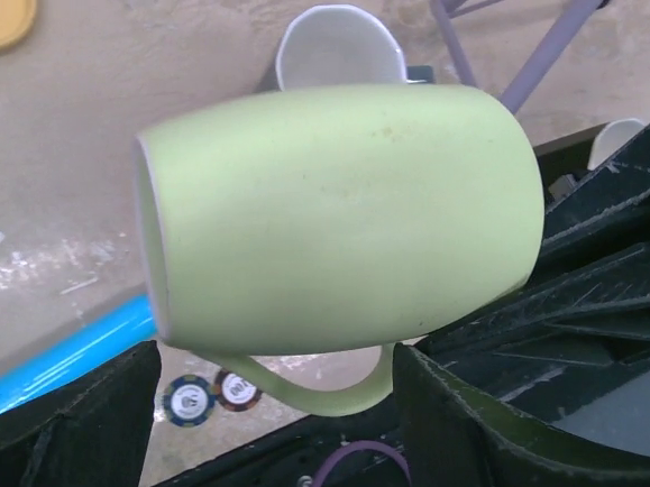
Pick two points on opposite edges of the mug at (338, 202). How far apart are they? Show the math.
Actual span: about 9.5 cm
Opposite edges: (326, 87), (362, 410)
Apparent span = sqrt((362 - 326)^2 + (410 - 87)^2) = 325 px
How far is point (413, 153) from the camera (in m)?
0.12
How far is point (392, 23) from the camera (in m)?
0.42
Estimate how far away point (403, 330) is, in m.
0.13
